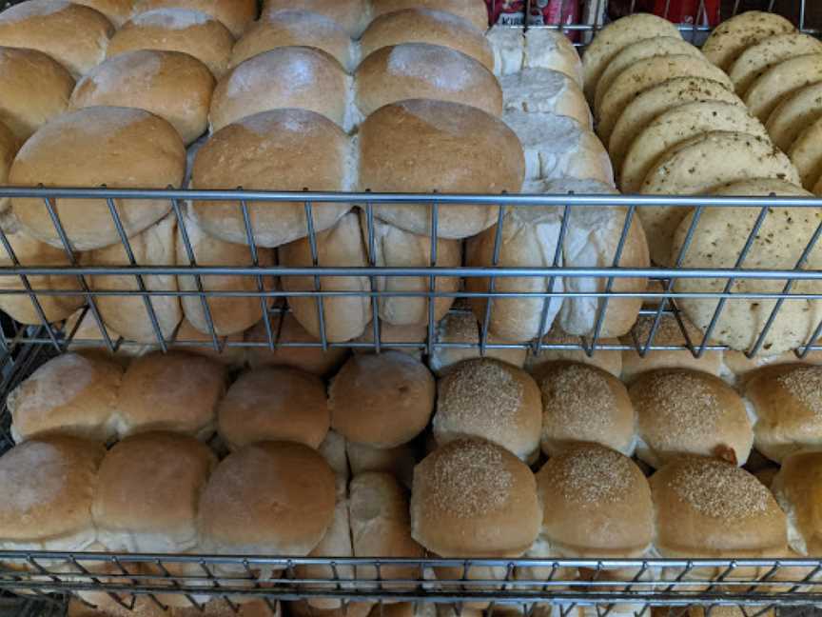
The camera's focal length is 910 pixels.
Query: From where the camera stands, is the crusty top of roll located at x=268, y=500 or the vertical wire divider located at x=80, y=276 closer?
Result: vertical wire divider
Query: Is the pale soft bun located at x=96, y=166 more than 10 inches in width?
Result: no
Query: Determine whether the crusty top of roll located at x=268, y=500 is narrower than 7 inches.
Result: yes
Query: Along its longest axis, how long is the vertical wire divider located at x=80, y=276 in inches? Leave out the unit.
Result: 4.4
